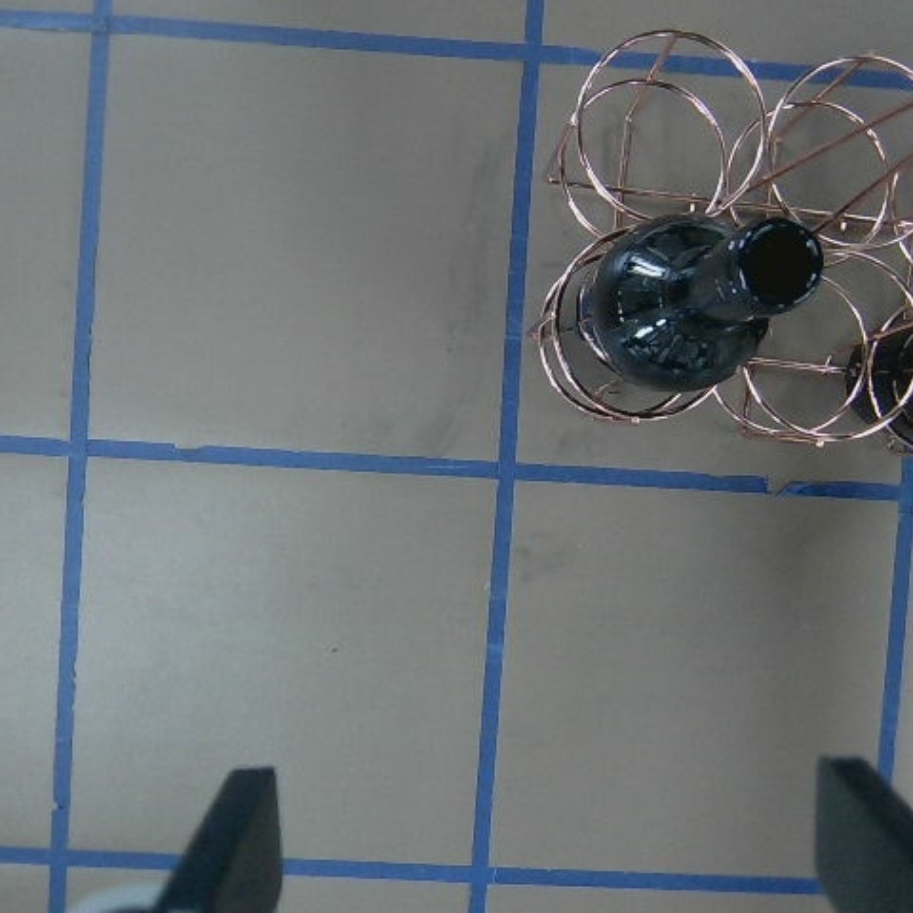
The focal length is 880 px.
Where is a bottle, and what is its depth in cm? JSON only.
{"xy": [681, 299], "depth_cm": 31.7}
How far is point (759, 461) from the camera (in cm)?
51.6
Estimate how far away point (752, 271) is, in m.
0.257
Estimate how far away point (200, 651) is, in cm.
51.0
